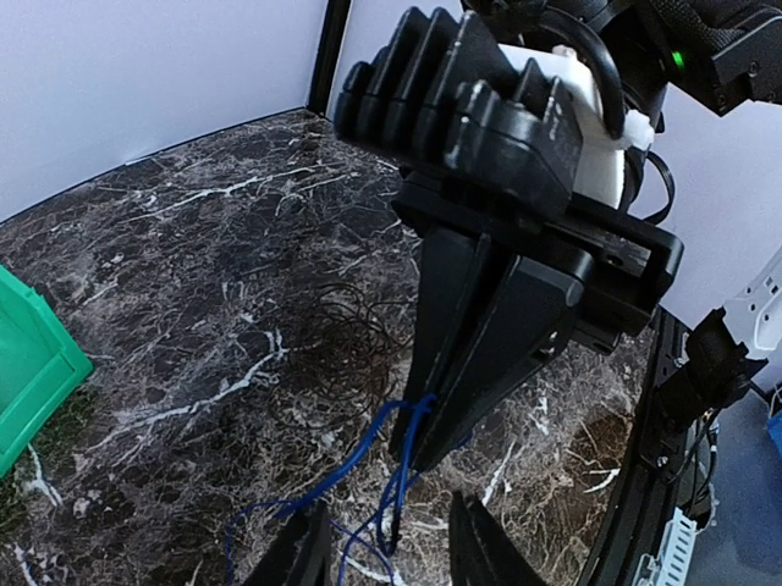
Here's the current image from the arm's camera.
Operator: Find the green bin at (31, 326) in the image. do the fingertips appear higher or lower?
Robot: lower
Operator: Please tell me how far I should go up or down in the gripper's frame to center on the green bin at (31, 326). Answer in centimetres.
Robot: down: 4.6 cm
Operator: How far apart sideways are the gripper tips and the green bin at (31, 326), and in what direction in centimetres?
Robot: left: 29.8 cm
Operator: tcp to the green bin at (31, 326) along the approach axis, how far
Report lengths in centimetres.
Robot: 16.9 cm
